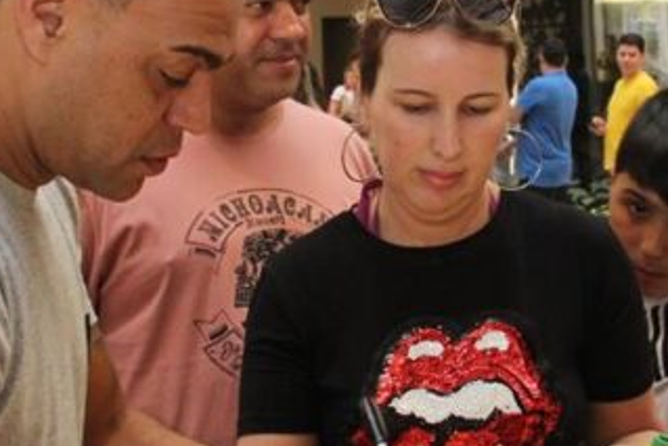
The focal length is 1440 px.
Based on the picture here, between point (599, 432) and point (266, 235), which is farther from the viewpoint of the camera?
point (266, 235)

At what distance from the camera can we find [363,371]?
5.61 ft

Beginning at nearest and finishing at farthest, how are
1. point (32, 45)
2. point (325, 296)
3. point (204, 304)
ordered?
point (32, 45)
point (325, 296)
point (204, 304)

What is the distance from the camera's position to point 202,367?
6.89ft

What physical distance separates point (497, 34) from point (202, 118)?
554 millimetres

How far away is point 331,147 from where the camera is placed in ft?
7.71

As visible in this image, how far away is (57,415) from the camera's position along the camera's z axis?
135 centimetres

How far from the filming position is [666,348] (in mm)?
2399

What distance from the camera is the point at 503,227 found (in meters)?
1.79

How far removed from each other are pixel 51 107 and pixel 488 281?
645 mm

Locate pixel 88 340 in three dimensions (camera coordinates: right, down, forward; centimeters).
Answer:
(-26, 13, 157)

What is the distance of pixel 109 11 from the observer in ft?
4.22

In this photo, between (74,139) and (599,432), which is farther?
(599,432)

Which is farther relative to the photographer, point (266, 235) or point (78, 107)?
point (266, 235)

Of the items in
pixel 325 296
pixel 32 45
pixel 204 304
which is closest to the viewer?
pixel 32 45

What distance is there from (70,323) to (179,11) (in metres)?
0.33

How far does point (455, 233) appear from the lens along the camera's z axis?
1776 millimetres

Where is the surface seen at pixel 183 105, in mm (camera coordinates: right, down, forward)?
(-141, -110, 1362)

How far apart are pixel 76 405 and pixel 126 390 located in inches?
27.5

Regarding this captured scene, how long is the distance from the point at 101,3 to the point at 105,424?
58cm

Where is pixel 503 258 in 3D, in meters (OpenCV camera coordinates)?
(0.21, 0.04, 1.76)

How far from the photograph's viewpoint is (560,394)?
1.72 metres

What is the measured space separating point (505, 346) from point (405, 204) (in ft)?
0.71
